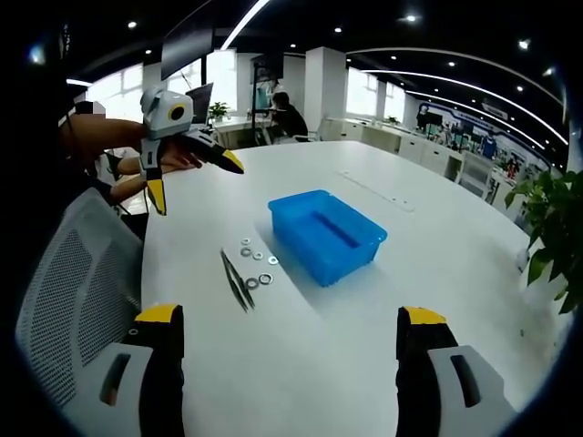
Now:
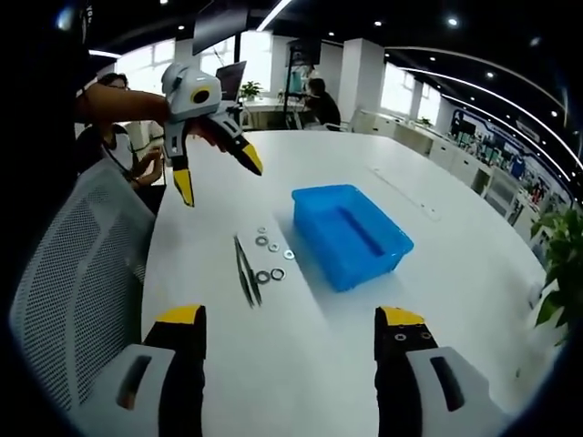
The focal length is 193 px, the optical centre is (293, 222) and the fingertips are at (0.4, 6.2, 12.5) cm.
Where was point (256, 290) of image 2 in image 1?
[248, 295]
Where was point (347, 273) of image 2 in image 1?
[329, 268]
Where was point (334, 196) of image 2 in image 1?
[308, 202]
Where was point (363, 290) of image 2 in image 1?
[346, 282]
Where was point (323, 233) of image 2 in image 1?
[302, 236]
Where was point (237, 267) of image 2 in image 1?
[227, 277]
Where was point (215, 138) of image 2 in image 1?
[191, 155]
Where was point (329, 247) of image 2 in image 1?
[308, 246]
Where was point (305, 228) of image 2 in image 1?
[285, 235]
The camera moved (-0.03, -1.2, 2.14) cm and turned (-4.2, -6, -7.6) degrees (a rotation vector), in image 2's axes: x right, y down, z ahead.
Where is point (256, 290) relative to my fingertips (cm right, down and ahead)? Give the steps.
Match in image 1: (248, 295)
Lens distortion: too large to triangulate
Depth ≈ 21.9 cm
Right of the camera ≈ -4.4 cm
Down from the camera ≈ 8.1 cm
Offset = (right, down, depth) − fingertips = (-4.4, 8.1, 21.9) − (0.4, 6.2, 12.5) = (-4.8, 1.9, 9.4) cm
Between the fingers? no
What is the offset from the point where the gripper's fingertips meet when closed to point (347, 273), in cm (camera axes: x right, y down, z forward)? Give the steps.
Match in image 1: (329, 268)
Lens distortion: too large to triangulate
Depth ≈ 19.0 cm
Right of the camera ≈ 5.6 cm
Down from the camera ≈ 5.3 cm
Offset = (right, down, depth) − fingertips = (5.6, 5.3, 19.0) − (0.4, 6.2, 12.5) = (5.2, -0.9, 6.5) cm
Between the fingers? no
